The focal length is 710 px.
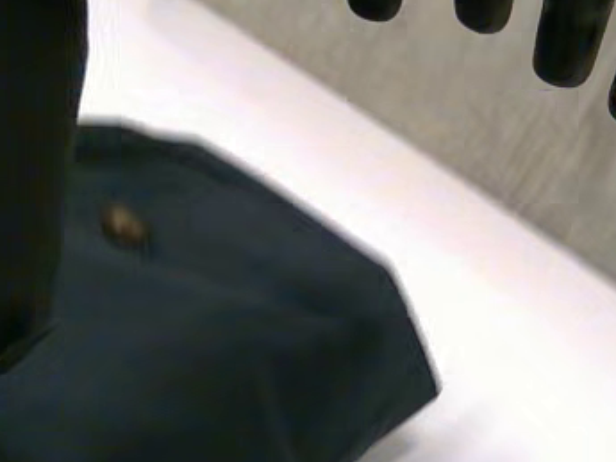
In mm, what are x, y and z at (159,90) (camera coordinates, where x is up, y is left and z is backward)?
(111, 117, -576)

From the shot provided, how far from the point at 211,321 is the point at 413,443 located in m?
0.144

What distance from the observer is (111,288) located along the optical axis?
216 millimetres

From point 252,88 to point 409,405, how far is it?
0.463 meters

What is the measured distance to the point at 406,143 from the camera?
73.6cm

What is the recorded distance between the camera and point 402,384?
268mm

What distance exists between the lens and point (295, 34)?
0.824 metres

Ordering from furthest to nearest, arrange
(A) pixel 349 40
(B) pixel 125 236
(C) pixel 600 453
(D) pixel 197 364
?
(A) pixel 349 40
(C) pixel 600 453
(B) pixel 125 236
(D) pixel 197 364

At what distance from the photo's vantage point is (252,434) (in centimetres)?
20.4

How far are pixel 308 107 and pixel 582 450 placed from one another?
0.440 m

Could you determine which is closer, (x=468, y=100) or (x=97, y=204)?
(x=97, y=204)

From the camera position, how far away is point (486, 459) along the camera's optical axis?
323 mm

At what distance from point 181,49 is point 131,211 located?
18.80 inches

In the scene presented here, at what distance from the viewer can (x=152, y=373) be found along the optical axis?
0.193 m

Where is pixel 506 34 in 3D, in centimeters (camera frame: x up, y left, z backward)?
(18.3, -18.6, -66.3)

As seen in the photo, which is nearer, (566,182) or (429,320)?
(429,320)

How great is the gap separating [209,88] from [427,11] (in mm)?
241

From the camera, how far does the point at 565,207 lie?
64.2 centimetres

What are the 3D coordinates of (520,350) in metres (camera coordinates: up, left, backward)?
(-0.075, -0.133, -0.430)

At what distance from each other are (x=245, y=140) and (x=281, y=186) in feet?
0.225

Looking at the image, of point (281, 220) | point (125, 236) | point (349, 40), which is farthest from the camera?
point (349, 40)

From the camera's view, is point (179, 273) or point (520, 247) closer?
point (179, 273)

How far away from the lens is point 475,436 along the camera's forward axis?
0.335 meters
